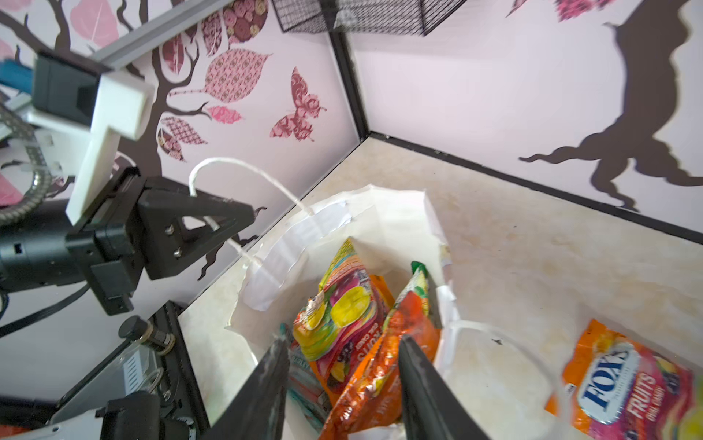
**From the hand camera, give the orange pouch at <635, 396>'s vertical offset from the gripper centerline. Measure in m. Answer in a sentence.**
In the gripper frame, the vertical correction needed to align with the orange pouch at <635, 396> is 0.20m down.

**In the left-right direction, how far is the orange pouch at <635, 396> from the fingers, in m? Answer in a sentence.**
Centering the tool tip on the orange pouch at <635, 396> calls for a sideways translation of 0.32m right.

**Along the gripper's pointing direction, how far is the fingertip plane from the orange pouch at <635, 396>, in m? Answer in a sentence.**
In the gripper's forward direction, the gap from the tips to the orange pouch at <635, 396> measures 0.10m.

